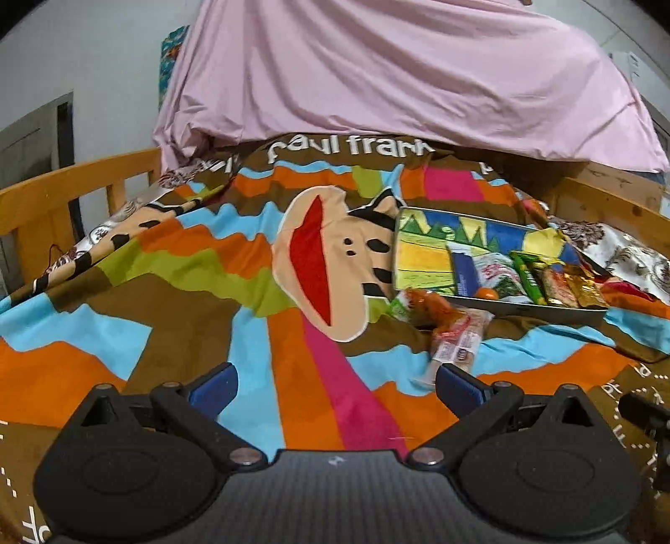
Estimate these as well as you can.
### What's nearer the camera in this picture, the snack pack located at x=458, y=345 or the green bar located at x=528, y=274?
The snack pack

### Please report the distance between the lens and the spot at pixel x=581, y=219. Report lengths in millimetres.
About 644 mm

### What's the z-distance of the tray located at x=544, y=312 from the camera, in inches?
About 14.2 in

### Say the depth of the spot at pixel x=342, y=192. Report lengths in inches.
About 21.3 in

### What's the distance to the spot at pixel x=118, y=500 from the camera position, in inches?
About 1.4 in

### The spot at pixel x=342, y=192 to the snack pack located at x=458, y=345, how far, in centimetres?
About 35.8 cm

